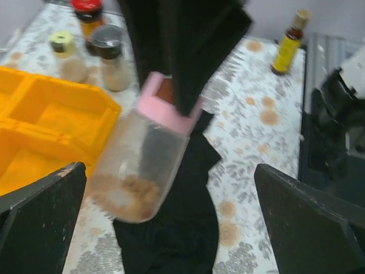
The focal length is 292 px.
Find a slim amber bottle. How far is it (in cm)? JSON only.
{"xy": [287, 46], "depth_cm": 60.5}
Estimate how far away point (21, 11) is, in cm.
76.8
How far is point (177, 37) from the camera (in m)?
0.182
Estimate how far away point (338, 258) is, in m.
0.075
